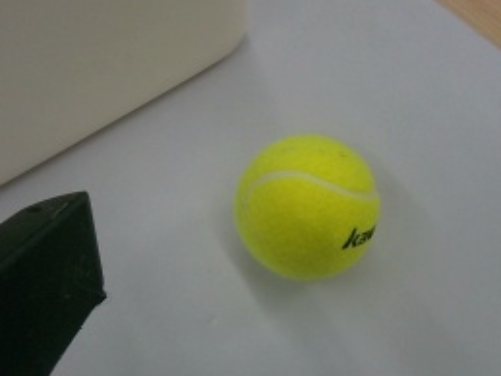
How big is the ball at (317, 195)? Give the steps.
Real size ≈ 6.4 cm
Endpoints: (256, 258), (358, 155)
Size in the image = √((358 - 256)² + (258 - 155)²) = 145 px
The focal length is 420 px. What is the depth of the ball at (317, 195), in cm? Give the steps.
Distance from the camera = focal length × real size / size in the image = 420 × 6.4 / 145 = 18.5 cm
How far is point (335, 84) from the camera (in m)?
0.27
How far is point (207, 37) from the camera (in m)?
0.25
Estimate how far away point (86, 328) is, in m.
0.21
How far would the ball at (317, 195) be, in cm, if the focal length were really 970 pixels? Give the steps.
Distance from the camera = focal length × real size / size in the image = 970 × 6.4 / 145 = 42.8 cm
